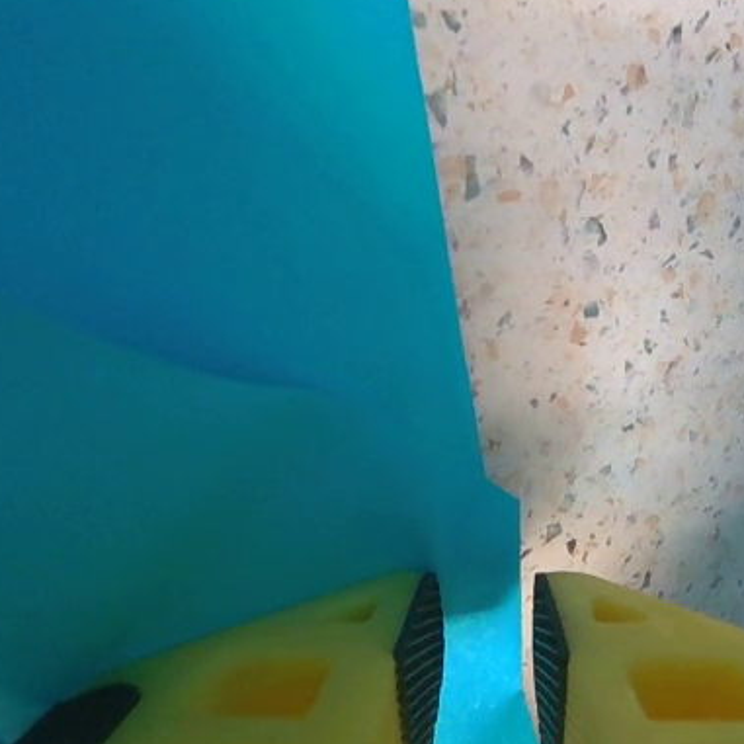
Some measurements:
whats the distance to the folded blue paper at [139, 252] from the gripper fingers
Around 6 centimeters, I'd say.
